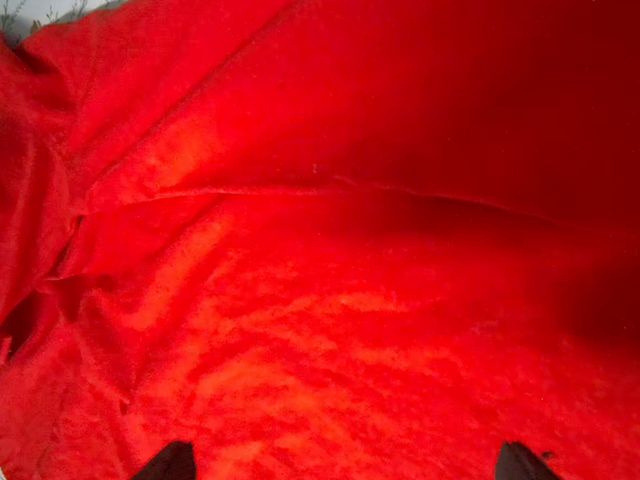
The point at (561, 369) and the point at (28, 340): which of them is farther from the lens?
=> The point at (28, 340).
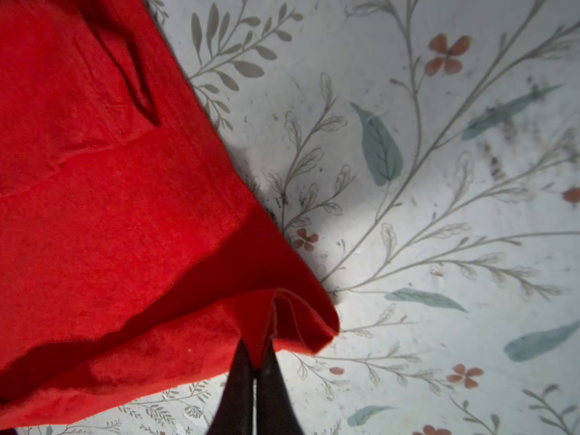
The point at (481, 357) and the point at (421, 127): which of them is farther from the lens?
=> The point at (481, 357).
